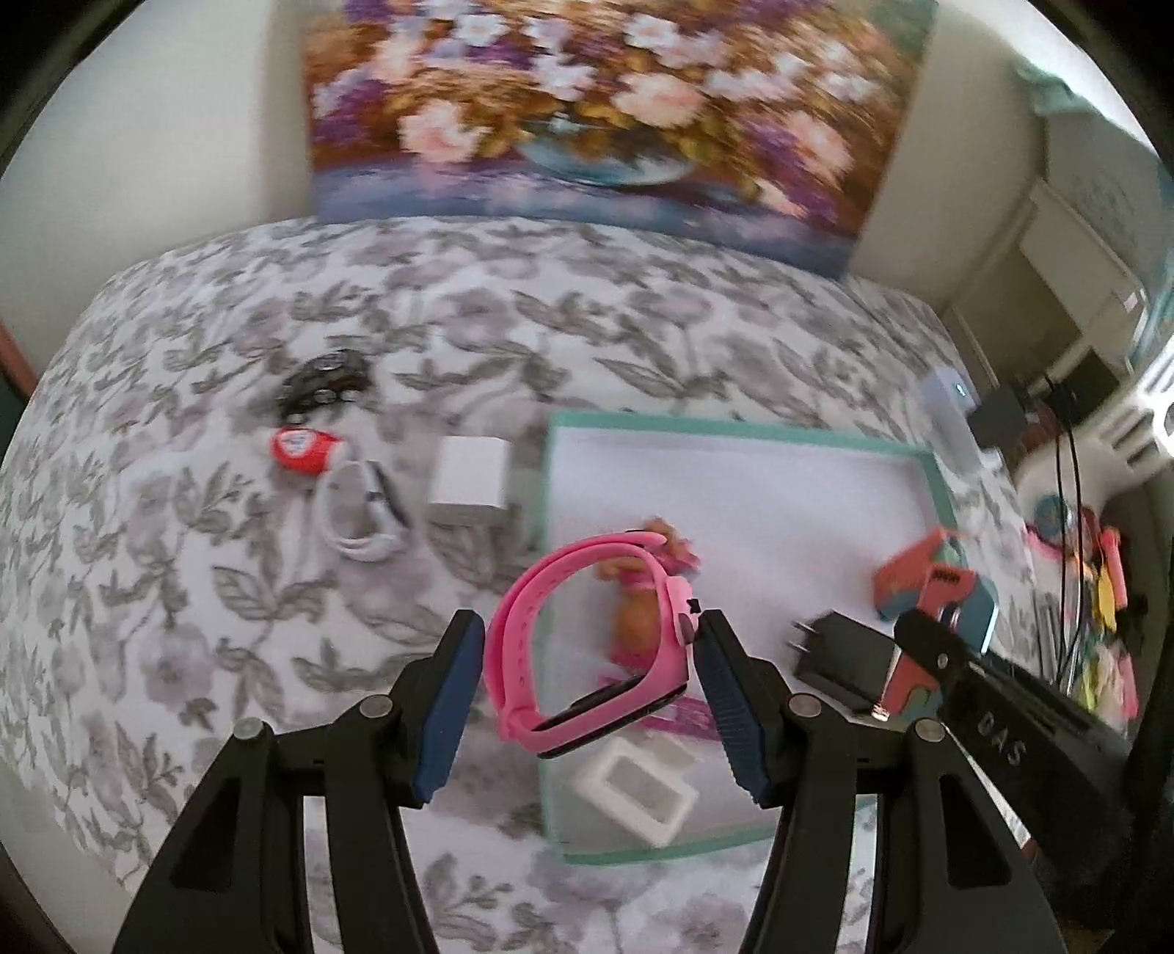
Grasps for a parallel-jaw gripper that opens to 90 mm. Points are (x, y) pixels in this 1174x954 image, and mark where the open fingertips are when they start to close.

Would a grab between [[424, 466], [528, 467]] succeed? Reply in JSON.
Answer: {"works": true}

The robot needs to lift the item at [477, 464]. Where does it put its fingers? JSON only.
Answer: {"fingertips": [[421, 484], [527, 487]]}

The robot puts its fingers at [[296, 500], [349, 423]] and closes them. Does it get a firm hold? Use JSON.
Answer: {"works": true}

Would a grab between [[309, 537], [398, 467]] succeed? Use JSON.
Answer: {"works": true}

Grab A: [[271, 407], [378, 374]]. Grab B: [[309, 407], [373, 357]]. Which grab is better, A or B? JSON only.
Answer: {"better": "A", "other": "finger_hits_object"}

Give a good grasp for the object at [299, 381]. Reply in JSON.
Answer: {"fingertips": [[326, 352], [327, 428]]}

